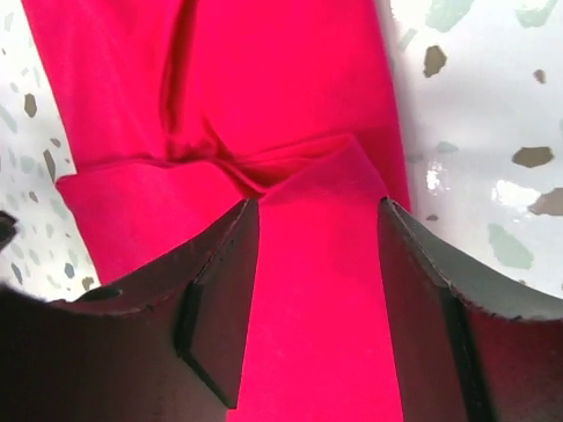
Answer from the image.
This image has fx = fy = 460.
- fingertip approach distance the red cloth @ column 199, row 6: 11.0 centimetres.
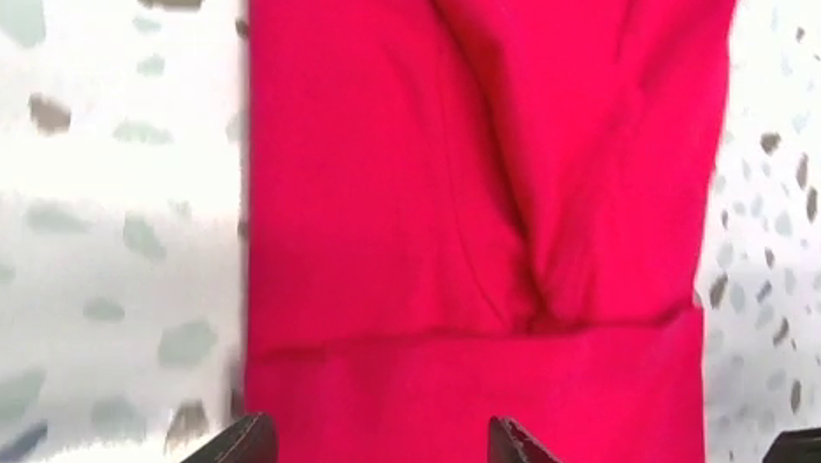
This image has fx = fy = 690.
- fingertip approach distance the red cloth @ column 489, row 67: 15.1 centimetres.
